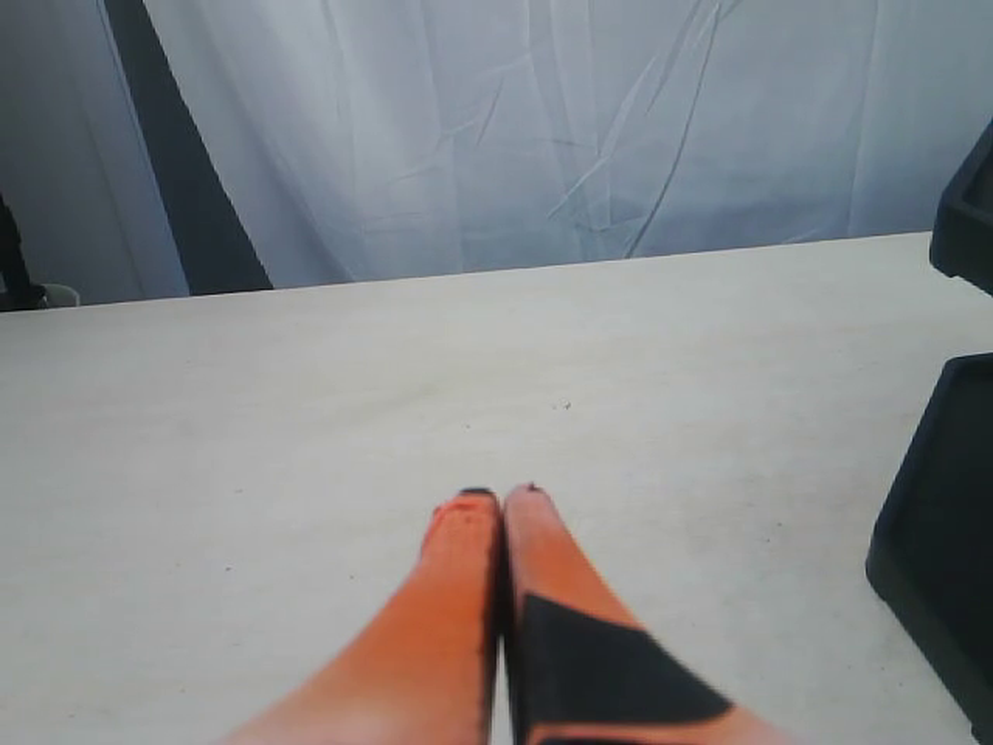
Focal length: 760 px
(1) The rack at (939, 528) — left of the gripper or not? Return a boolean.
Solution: False
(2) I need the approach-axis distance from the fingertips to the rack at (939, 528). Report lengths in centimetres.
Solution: Approximately 19 cm
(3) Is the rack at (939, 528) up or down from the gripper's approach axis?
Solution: Down
